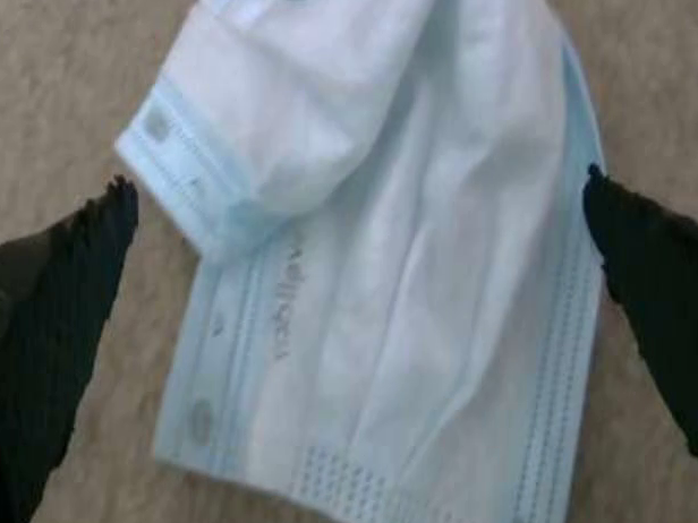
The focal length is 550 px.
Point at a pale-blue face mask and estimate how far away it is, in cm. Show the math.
Location: (365, 135)
Edge pixels: (138, 175), (591, 242)
Apparent size = sqrt((591 - 138)^2 + (242 - 175)^2) = 458 px
Physical size ≈ 10.2 cm
Depth = focal length * physical size / apparent size = 550 * 10.2 / 458 = 12.2 cm
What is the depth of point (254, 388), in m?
0.118
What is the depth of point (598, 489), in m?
0.111
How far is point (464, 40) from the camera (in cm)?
11.1
